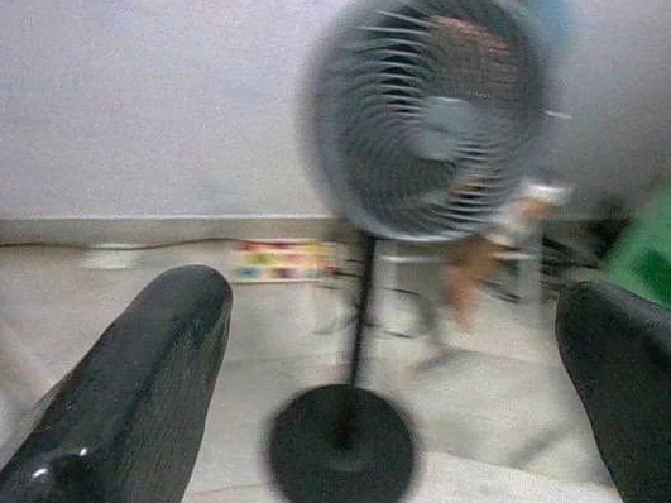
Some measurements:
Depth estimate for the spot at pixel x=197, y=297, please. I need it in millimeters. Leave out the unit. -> 85
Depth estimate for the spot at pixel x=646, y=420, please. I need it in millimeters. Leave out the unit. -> 71
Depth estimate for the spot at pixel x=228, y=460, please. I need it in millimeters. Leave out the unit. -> 920
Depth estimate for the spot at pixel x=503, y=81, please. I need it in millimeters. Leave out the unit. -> 507
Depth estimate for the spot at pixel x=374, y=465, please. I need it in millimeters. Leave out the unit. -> 917
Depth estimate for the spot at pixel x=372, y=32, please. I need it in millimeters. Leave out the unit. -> 462
